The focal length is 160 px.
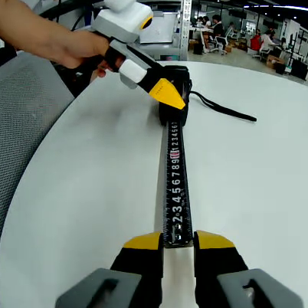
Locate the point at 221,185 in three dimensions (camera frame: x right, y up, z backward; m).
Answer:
(0.077, -0.038, -0.175)

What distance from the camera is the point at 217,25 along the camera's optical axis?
2977mm

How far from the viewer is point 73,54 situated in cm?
19.7

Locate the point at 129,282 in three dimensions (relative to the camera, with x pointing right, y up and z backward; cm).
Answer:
(-1.3, -5.4, -5.3)

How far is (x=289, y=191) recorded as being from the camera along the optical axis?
0.153 m

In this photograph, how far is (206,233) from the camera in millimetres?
91

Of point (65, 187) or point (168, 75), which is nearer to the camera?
point (65, 187)

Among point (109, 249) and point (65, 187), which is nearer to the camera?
point (109, 249)

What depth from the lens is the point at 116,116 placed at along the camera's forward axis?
0.944 feet

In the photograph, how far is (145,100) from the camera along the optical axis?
322mm

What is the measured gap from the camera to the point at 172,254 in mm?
130

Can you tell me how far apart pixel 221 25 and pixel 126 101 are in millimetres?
4471

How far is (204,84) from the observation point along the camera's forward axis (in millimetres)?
366

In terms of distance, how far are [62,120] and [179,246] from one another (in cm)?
32.2

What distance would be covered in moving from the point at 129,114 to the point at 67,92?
0.710 ft

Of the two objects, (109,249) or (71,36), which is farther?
(71,36)

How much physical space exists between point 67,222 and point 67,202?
0.026 metres
